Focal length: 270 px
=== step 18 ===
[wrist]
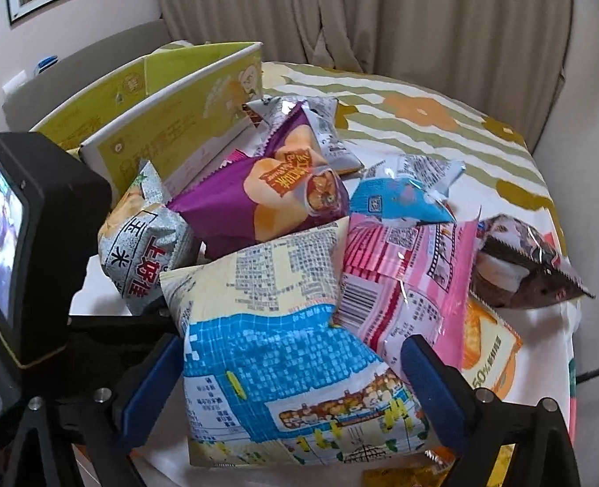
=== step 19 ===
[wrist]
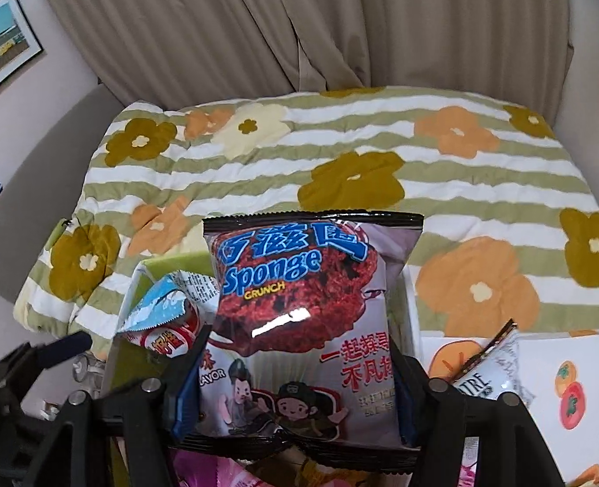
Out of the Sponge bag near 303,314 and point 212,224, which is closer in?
The Sponge bag near 303,314, by the look of it.

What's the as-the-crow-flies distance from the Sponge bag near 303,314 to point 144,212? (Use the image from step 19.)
Around 0.762 m, point to point.

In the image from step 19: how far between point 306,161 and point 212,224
About 0.625 m apart.

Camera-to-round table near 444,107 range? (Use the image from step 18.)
Roughly 0.803 m from the viewpoint.

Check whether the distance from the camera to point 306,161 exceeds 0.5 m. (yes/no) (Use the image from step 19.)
Yes.

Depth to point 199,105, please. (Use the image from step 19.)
Around 1.030 m.

